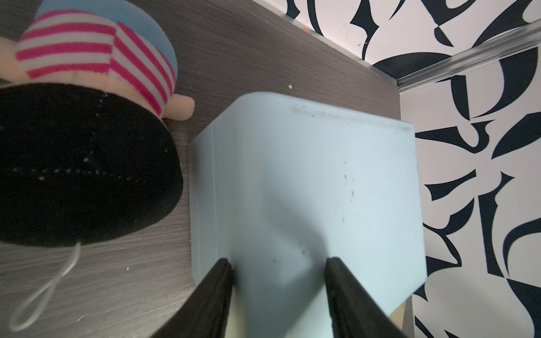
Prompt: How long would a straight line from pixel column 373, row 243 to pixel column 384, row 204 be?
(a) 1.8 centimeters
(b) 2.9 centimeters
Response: b

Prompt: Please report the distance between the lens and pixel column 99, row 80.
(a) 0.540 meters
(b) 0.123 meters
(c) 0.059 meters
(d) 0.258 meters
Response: b

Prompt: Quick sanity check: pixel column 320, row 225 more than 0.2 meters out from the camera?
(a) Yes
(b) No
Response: b

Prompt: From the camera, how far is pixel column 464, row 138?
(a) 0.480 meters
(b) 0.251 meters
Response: a

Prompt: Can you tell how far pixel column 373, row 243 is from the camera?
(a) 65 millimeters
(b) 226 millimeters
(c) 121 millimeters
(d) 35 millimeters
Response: c

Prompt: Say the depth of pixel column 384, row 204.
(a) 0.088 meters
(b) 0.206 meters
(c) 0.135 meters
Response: c

